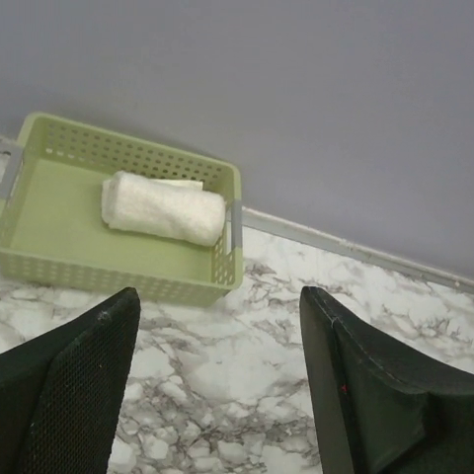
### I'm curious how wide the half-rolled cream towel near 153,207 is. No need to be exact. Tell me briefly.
Just about 3 inches.

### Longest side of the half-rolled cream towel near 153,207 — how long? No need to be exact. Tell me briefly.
Around 7 inches, longest side.

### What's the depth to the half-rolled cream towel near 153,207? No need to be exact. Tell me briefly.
Roughly 22 inches from the viewpoint.

